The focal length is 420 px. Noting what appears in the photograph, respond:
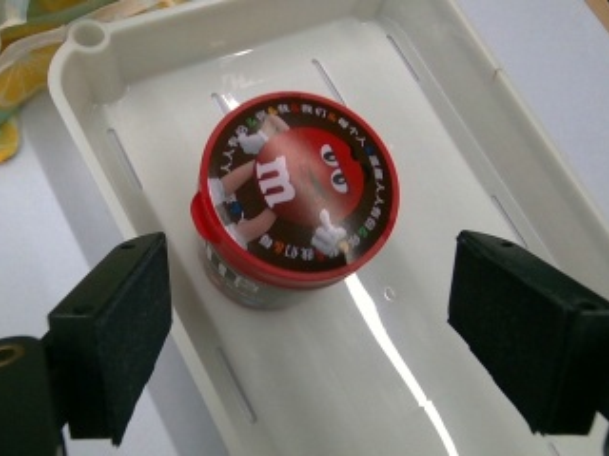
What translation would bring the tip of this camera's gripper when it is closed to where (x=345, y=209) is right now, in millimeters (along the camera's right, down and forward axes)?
(12, -12, 16)

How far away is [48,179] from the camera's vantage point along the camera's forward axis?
7.15 inches

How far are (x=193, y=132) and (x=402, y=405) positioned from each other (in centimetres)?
16.7

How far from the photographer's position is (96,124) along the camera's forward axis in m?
0.19

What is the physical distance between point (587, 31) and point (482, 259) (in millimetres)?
324

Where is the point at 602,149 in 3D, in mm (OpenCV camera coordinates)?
(196, -52, 286)

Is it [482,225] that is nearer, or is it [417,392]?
[417,392]

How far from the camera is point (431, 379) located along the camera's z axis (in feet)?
0.67

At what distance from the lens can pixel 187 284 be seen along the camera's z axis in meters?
0.18

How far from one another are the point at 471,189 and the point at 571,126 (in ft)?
0.34

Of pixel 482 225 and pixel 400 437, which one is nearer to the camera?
pixel 400 437

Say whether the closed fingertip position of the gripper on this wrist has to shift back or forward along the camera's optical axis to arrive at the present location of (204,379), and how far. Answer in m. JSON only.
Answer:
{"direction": "forward", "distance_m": 0.027}

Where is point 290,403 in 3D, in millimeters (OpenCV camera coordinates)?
(-7, 78, 182)

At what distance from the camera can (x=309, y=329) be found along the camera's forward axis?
19.4cm

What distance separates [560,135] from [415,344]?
0.18m

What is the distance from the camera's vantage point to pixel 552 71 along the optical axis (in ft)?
0.97

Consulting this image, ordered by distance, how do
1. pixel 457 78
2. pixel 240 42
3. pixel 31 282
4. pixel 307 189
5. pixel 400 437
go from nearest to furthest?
pixel 307 189 → pixel 31 282 → pixel 400 437 → pixel 240 42 → pixel 457 78

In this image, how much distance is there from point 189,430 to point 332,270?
0.337ft

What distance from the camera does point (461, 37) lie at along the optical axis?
9.16 inches

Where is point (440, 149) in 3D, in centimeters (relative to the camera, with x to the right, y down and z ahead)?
(7.8, -4.6, 24.6)

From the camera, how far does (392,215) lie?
134 millimetres

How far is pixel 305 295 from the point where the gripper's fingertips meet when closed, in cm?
8.9

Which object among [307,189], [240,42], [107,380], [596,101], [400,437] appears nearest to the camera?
[107,380]

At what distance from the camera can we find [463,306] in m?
0.10

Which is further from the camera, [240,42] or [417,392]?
[240,42]

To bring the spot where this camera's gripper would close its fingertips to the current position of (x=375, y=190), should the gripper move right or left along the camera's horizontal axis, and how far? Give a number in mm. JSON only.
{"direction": "right", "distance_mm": 22}

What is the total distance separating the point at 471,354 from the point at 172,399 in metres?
0.15
